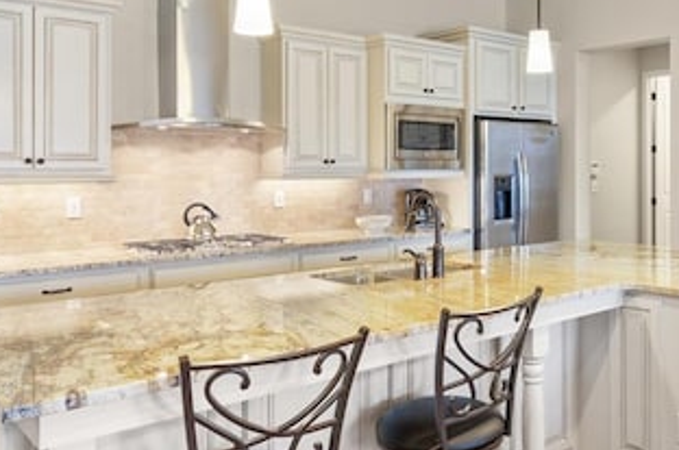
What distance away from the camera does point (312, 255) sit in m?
4.43

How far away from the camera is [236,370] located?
61.3 inches

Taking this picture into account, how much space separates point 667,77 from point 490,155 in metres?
2.00

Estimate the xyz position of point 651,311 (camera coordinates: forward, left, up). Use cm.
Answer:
(261, -120, -34)

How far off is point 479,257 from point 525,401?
3.48 ft

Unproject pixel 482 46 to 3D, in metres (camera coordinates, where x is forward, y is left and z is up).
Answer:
(5.24, -1.06, 1.32)

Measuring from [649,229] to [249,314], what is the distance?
4838 mm

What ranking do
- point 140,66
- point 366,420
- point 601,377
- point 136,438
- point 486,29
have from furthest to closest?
point 486,29 → point 140,66 → point 601,377 → point 366,420 → point 136,438

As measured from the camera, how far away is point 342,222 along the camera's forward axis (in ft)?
17.3

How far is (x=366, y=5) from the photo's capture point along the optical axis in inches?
209

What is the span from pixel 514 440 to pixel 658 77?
4391 millimetres

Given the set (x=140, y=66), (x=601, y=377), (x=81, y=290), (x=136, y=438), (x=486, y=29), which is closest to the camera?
(x=136, y=438)

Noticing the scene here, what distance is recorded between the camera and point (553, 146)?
5.63m

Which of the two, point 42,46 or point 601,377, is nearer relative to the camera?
point 601,377

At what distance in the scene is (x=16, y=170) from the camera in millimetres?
3784

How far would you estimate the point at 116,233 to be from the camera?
443 centimetres

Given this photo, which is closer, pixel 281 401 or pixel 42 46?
pixel 281 401

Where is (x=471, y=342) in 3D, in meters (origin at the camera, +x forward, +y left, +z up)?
(2.44, -0.45, -0.40)

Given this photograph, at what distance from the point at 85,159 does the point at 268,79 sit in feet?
4.20

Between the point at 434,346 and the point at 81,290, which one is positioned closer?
the point at 434,346

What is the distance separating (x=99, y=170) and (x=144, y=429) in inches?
91.9

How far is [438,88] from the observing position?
16.6ft

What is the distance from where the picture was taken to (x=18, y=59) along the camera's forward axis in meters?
3.76
